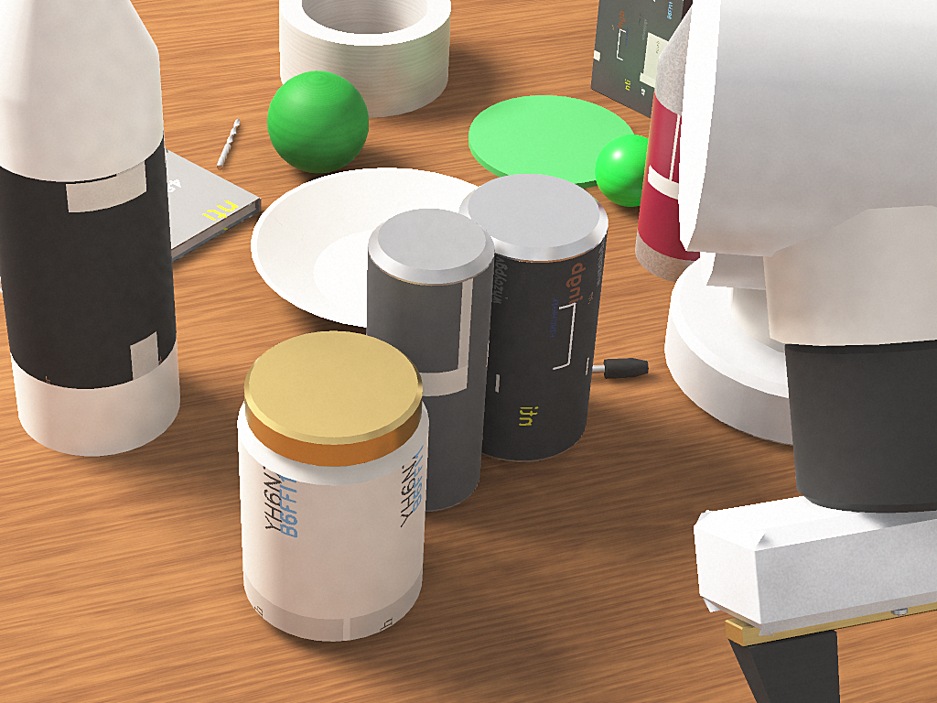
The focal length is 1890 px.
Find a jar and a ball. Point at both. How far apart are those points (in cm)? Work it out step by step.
Jar: at (333, 485), depth ≈ 72.6 cm
Ball: at (622, 169), depth ≈ 102.9 cm
Offset in the image plane ≈ 20.2 cm
Depth offset = 102.9 - 72.6 = 30.3 cm
Total distance = sqrt(offset in the image plane^2 + depth offset^2) = sqrt(20.2^2 + 30.3^2) = 36.4 cm
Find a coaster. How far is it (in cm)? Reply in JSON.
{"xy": [544, 137], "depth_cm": 110.1}
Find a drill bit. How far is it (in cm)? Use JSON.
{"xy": [228, 146], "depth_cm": 107.9}
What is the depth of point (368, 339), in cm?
76.7
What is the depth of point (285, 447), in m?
0.72
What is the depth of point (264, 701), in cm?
76.0
